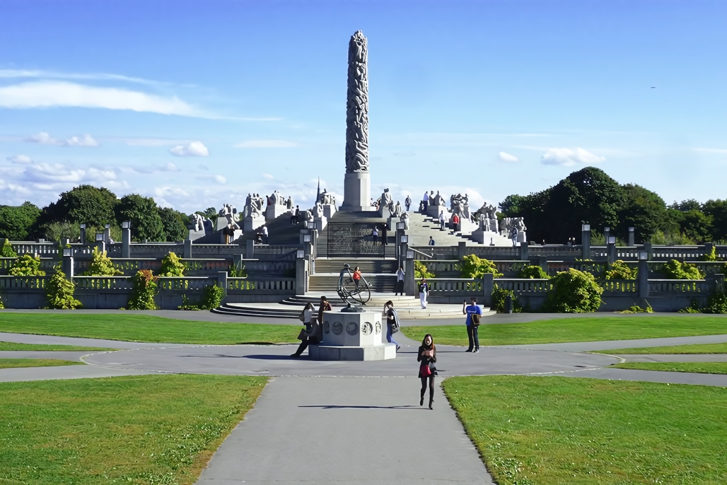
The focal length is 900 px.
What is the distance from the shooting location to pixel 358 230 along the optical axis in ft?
238

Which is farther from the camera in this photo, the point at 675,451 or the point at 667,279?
the point at 667,279

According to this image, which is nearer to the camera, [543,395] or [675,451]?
[675,451]

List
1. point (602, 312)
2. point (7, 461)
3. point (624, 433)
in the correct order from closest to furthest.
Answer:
point (7, 461) → point (624, 433) → point (602, 312)

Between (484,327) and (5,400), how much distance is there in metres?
23.4

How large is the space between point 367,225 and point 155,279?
30.3 meters

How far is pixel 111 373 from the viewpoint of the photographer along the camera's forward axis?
2345 cm

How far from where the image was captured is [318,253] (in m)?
66.9

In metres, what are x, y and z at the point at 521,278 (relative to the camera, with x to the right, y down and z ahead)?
(8.28, 1.91, 47.12)

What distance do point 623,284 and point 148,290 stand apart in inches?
966

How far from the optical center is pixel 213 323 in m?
39.4

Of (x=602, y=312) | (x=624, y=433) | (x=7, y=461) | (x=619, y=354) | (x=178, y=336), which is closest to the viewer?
(x=7, y=461)

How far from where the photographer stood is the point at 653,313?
44969 mm

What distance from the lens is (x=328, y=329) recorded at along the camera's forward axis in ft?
89.7

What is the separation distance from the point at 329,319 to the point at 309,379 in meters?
4.90

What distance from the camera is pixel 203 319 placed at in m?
41.4

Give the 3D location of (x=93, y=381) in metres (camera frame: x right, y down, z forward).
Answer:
(-6.40, 3.30, 21.38)

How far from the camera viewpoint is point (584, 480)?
13.0m

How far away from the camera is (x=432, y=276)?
170 ft

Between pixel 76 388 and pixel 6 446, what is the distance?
5859mm

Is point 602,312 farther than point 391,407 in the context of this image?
Yes

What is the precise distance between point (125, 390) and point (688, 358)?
662 inches

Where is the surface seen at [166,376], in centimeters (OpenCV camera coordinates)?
(-497, 337, 2266)
